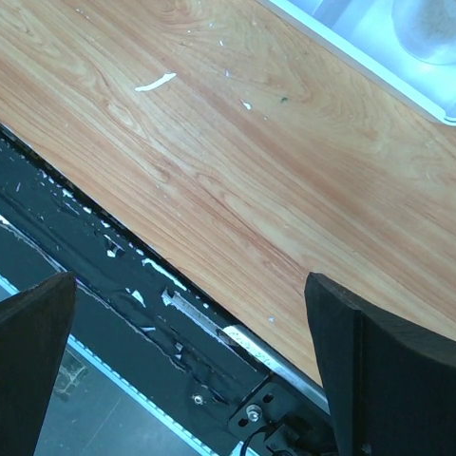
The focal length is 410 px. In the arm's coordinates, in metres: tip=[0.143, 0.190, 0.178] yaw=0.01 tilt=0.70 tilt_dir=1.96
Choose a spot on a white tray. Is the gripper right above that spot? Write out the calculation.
White tray: pixel (447, 90)
Going straight down, the gripper lands at: (263, 205)
Offset right in the picture ≈ 0.111 m
Offset up in the picture ≈ 0.078 m
Picture right, in the arm's axes = (cos(yaw), sin(yaw)) = (cos(0.01), sin(0.01)) = (1.000, 0.010)
Picture up, in the arm's axes = (-sin(yaw), cos(yaw)) = (-0.010, 1.000)
Move = offset right × picture right + offset up × picture up = 0.111 × (1.000, 0.010) + 0.078 × (-0.010, 1.000) = (0.110, 0.079) m
New position = tip + move = (0.143, 0.190) + (0.110, 0.079) = (0.253, 0.269) m
Distance to move = √(0.110² + 0.079²) = 0.135 m
Lined up (within 0.02 m)? 0.135 ≥ 0.02, so no
